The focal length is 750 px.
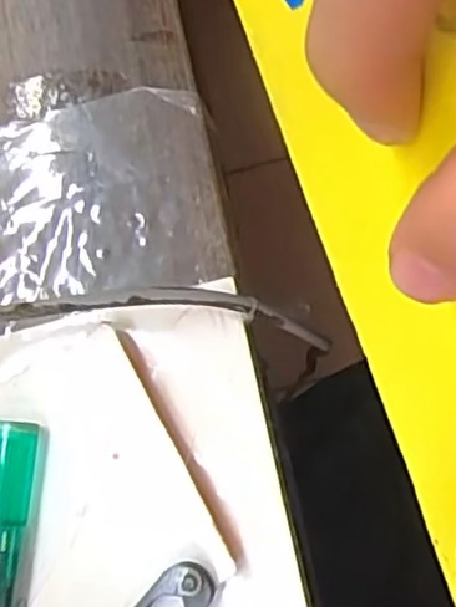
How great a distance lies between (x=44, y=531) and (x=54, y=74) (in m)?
0.17

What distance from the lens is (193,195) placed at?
11.04 inches

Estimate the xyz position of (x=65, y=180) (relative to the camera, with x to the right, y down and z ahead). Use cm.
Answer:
(-5.9, -4.5, 29.2)

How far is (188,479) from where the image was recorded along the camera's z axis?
0.25m

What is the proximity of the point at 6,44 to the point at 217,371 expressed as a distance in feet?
0.52

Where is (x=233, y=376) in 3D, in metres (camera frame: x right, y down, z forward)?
(0.003, 0.025, 0.260)

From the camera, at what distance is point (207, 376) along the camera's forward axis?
261mm

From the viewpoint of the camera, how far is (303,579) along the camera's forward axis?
0.24m

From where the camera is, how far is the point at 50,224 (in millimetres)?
289

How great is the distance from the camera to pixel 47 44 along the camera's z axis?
1.017 feet

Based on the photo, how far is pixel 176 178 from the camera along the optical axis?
0.28 meters

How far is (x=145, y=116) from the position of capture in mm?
293

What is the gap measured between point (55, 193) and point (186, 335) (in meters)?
0.08

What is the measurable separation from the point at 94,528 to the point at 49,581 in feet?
0.07

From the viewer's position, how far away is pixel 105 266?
279 mm

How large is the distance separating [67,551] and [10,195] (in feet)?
0.43

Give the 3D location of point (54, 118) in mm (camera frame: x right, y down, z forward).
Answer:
(-65, -70, 299)

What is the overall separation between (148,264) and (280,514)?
3.93 inches
